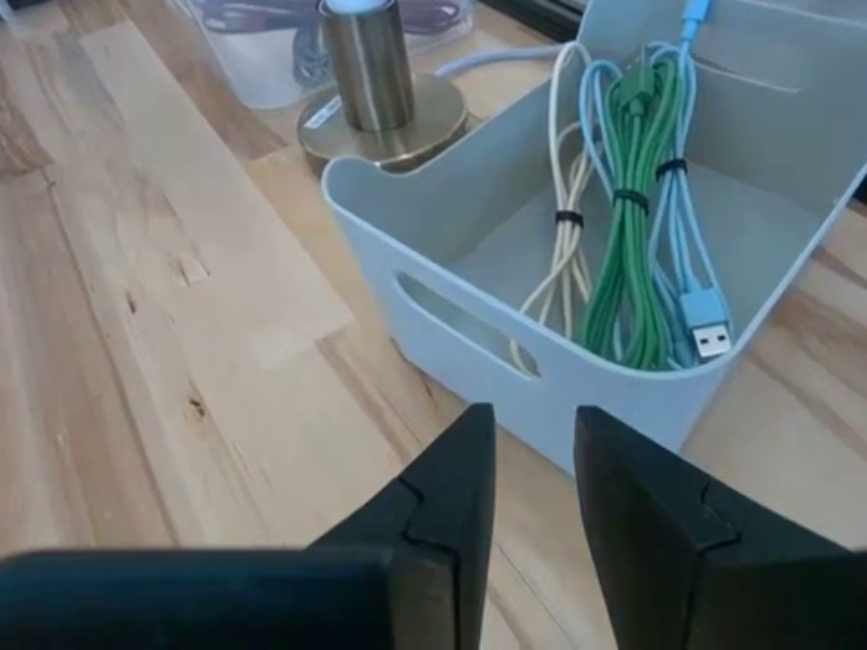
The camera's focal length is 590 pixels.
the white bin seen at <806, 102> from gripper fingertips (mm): 221
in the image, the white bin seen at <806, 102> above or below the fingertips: above
